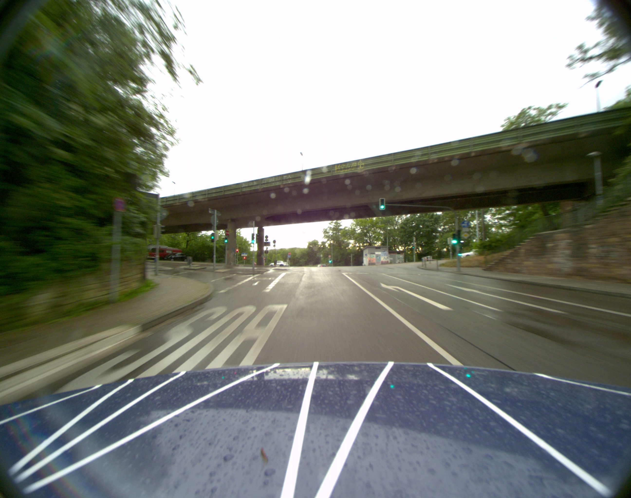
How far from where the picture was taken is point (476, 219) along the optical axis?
51.4 meters

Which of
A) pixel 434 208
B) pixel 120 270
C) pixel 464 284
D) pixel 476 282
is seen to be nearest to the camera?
pixel 120 270

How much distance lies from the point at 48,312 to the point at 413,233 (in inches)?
2243

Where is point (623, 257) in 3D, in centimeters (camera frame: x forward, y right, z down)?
(968, 1341, 25)

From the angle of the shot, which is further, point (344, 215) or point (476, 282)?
point (344, 215)

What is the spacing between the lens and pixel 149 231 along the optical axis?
8.89 meters

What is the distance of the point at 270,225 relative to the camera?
30583 millimetres

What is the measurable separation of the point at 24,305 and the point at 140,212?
4734 millimetres

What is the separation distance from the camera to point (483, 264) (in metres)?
22.1

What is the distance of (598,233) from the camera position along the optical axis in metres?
10.6

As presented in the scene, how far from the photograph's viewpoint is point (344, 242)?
2829 inches

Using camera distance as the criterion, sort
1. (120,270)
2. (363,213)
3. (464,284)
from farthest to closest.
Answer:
(363,213) > (464,284) > (120,270)

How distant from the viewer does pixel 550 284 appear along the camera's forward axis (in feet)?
38.6

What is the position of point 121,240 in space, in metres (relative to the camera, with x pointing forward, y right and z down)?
(6.62, -5.83, -0.32)

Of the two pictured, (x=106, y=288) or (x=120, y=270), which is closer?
(x=106, y=288)

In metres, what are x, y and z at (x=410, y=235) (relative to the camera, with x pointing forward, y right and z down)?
(58.53, 24.67, -4.35)

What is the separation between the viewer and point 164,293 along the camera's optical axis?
8365 mm

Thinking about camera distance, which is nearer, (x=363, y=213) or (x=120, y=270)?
(x=120, y=270)

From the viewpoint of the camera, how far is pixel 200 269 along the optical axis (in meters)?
19.3

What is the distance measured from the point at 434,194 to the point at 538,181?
20.1ft

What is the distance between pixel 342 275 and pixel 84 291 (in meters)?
13.5

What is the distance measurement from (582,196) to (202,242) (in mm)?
54596

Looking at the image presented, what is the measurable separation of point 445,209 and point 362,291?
13.9 meters
